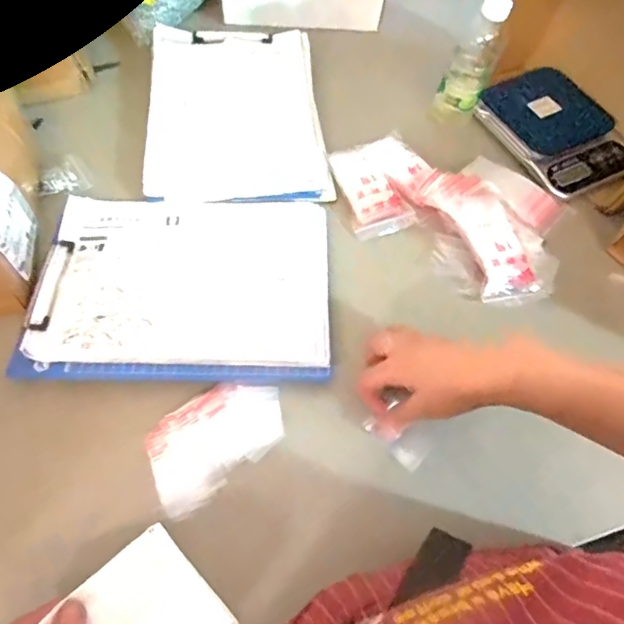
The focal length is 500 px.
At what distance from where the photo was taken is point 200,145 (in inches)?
25.41

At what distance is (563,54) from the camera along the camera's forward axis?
70.0cm

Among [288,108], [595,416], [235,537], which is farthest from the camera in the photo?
[288,108]

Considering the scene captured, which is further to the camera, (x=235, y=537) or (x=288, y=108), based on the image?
(x=288, y=108)

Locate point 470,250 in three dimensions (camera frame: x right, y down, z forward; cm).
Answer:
(18.5, -7.2, 58.8)

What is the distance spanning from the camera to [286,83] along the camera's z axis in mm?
709

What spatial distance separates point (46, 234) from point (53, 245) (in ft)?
0.05

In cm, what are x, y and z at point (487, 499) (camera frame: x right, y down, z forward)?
(16.2, 17.3, 46.4)

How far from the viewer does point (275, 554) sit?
1.418ft

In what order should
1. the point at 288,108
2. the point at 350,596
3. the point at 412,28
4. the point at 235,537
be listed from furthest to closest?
the point at 412,28
the point at 288,108
the point at 235,537
the point at 350,596

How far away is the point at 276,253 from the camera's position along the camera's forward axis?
566mm

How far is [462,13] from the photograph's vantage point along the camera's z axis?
0.92 m

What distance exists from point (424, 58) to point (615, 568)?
79.5 centimetres

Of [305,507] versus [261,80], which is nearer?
[305,507]

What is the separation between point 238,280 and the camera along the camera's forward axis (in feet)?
1.79

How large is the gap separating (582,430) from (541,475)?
96 millimetres

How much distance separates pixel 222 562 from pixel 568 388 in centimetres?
31.5

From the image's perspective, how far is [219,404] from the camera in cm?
48.0

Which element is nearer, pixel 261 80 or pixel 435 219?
pixel 435 219

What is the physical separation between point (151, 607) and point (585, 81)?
2.635 feet

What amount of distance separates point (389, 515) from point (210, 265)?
12.40 inches

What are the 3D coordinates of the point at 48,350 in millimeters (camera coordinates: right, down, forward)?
(-256, 38, 487)

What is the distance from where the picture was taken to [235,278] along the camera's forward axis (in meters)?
0.55
